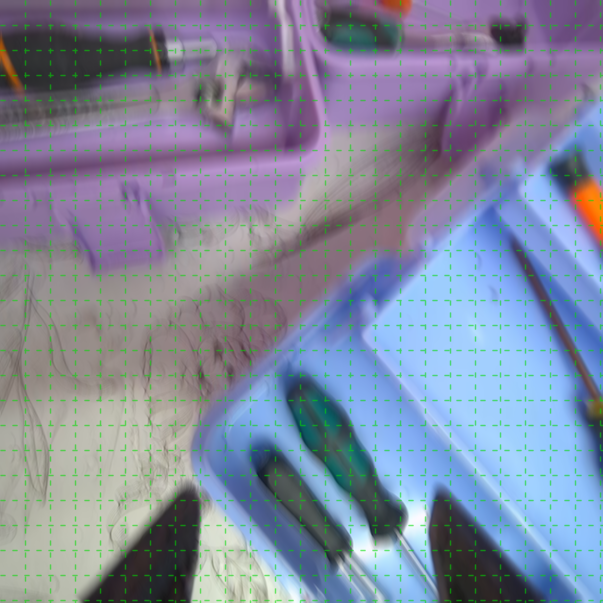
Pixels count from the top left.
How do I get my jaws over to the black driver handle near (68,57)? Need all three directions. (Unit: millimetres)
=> Left: 163 mm; up: 122 mm; forward: 215 mm
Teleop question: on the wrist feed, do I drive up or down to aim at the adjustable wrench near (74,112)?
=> Up
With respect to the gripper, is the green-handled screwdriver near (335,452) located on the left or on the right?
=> Right
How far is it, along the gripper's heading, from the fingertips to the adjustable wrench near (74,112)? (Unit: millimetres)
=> Around 220 mm
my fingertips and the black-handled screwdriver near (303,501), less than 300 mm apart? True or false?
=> True
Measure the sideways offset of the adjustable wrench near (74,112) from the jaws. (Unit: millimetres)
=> Left: 172 mm
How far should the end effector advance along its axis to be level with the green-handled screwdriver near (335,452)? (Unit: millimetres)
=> Around 88 mm
